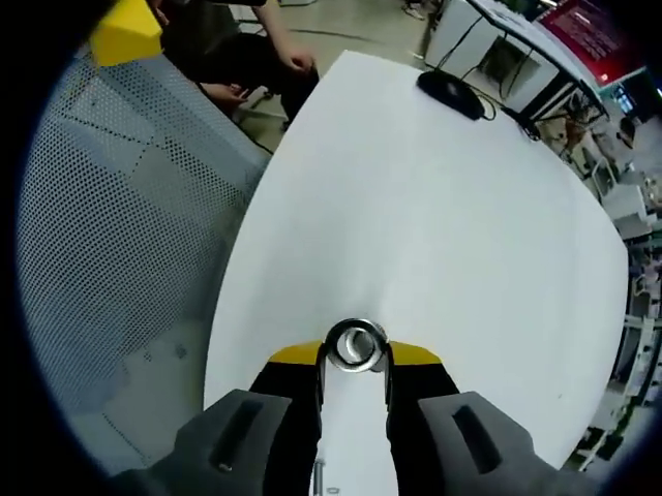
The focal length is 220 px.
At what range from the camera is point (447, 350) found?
0.20 m

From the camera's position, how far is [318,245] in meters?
0.21

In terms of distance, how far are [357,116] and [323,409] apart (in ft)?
1.11

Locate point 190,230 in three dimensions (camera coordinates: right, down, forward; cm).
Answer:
(-14.9, -1.7, 17.5)

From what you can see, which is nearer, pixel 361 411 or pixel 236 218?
pixel 361 411

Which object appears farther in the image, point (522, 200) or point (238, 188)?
point (522, 200)

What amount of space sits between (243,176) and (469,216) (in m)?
0.26

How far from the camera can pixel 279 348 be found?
7.48 inches

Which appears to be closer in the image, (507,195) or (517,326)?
(517,326)

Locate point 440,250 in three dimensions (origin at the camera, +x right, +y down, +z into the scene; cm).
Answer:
(10.1, 0.2, 21.5)

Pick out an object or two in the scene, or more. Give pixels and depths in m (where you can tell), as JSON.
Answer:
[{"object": "black mouse", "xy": [447, 88], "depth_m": 0.234}, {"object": "shiny metal washer", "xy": [355, 345], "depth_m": 0.128}, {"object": "seated person", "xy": [243, 47]}, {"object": "white table", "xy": [434, 207], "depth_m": 0.223}, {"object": "grey mesh chair", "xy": [124, 207]}]

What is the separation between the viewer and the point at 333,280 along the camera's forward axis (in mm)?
204

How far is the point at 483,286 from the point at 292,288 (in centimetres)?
20.9

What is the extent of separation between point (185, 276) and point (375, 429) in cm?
26.2

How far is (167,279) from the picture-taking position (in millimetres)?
159

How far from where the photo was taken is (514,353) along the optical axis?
0.20 m

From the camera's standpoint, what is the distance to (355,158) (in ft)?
0.74

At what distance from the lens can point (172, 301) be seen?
0.547 feet
